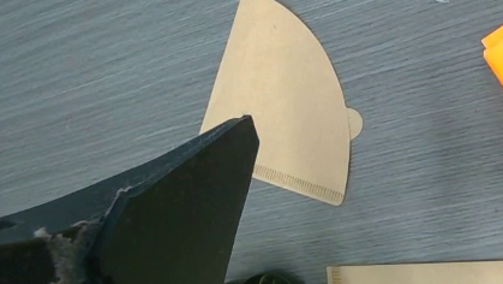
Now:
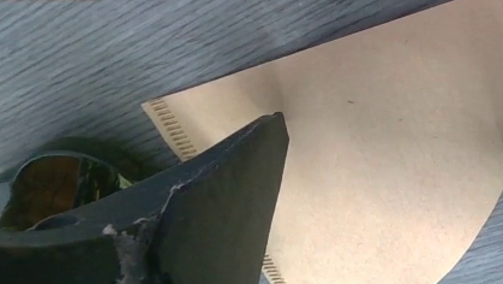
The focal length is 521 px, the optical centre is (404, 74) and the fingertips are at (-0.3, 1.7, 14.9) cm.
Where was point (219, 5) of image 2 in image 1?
[391, 227]
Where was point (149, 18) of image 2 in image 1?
[354, 223]
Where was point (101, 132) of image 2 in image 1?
[297, 276]
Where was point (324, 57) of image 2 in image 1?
[433, 270]
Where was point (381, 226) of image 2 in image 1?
out of view
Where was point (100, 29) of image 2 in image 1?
[328, 220]
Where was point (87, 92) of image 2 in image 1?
[302, 250]
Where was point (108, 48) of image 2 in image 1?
[326, 231]
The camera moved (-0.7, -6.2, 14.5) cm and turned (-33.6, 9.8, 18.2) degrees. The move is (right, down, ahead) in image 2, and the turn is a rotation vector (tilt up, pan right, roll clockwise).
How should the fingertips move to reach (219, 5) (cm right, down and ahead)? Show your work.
In image 1: (391, 227)
Lens distortion: small
Corrected for the turn = (391, 227) rotated by (33.6, -9.8, -18.2) degrees = (299, -72)
Shift in x = 299 - 219 = 80 px
Pixels from centre = 299 - 404 = -105 px
Depth = (focal length * move right - pixels from centre * move ahead) / shift = (521 * (-0.7) - (-105) * 14.5) / 80 = (-364.7 - (-1522.5)) / 80 = 1157.8 / 80 = 14.5 cm
Right of the camera = (x - centre x) * depth / focal length = (219 - 404) * 14.5 / 521 = -5.1 cm
Down from the camera = (y - centre y) * depth / focal length = (5 - 74) * 14.5 / 521 = -1.9 cm
Offset = (right, down, depth) - fingertips = (-5.1, -1.9, 14.5) - (-0.3, 1.7, 14.9) = (-4.8, -3.6, -0.4) cm
Between the fingers? no
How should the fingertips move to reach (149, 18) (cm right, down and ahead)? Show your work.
In image 1: (354, 223)
Lens distortion: small
Corrected for the turn = (354, 223) rotated by (33.6, -9.8, -18.2) degrees = (261, -63)
Shift in x = 261 - 149 = 112 px
Pixels from centre = 261 - 404 = -143 px
Depth = (focal length * move right - pixels from centre * move ahead) / shift = (521 * (-0.7) - (-143) * 14.5) / 112 = (-364.7 - (-2073.5)) / 112 = 1708.8 / 112 = 15.3 cm
Right of the camera = (x - centre x) * depth / focal length = (149 - 404) * 15.3 / 521 = -7.5 cm
Down from the camera = (y - centre y) * depth / focal length = (18 - 74) * 15.3 / 521 = -1.6 cm
Offset = (right, down, depth) - fingertips = (-7.5, -1.6, 15.3) - (-0.3, 1.7, 14.9) = (-7.2, -3.3, 0.4) cm
Between the fingers? no
